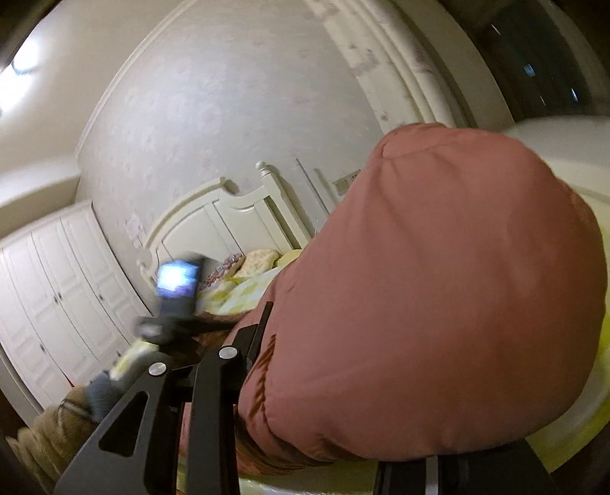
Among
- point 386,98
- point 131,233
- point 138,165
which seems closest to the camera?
point 386,98

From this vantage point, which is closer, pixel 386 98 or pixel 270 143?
pixel 386 98

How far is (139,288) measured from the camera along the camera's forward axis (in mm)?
2015

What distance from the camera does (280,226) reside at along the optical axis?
55.23 inches

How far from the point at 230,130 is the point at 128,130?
3.475 feet

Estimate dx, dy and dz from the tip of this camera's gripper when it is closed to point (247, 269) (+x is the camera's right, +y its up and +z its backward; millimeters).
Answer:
(-305, -49, -1089)

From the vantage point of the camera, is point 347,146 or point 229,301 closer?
point 229,301

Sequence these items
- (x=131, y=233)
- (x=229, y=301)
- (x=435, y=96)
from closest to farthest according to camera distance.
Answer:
(x=435, y=96)
(x=229, y=301)
(x=131, y=233)

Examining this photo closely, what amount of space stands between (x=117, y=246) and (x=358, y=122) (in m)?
2.440

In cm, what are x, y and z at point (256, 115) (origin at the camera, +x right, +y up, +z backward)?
(-28.1, 79.1, -118.3)

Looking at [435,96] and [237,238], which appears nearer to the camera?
[435,96]

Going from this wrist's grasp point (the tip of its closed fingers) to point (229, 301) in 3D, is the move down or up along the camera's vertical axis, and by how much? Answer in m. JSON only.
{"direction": "down", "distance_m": 0.100}

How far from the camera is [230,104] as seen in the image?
3.845ft

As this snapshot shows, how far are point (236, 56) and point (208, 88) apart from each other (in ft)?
0.906

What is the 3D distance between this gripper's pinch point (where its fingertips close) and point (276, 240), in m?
1.313

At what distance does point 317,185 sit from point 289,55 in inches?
31.97

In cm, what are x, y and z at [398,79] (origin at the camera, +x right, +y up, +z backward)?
(30.1, 56.5, -57.1)

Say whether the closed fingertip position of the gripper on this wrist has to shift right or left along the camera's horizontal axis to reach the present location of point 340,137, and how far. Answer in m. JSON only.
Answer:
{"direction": "right", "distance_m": 0.190}

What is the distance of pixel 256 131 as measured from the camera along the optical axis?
4.015 ft

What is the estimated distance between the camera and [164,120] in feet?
4.177

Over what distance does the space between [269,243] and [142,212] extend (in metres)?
1.199

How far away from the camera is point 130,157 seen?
1448 mm

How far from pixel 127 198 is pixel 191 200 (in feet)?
2.705

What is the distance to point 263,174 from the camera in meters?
1.258

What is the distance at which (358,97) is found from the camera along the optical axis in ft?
3.449

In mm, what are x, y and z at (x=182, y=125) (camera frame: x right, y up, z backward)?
(-834, 864, -1271)

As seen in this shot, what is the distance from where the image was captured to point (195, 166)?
1.379 metres
